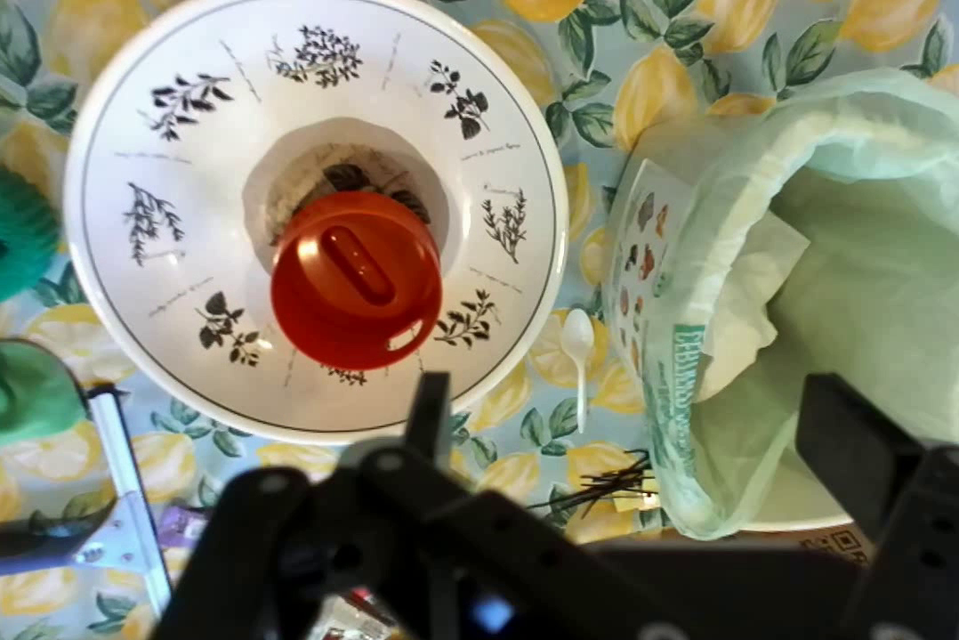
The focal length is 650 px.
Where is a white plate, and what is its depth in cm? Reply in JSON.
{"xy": [202, 170], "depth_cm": 46.2}
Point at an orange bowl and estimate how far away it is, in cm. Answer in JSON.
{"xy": [356, 283], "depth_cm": 51.1}
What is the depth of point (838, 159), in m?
0.35
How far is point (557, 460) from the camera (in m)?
0.65
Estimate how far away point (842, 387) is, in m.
0.15
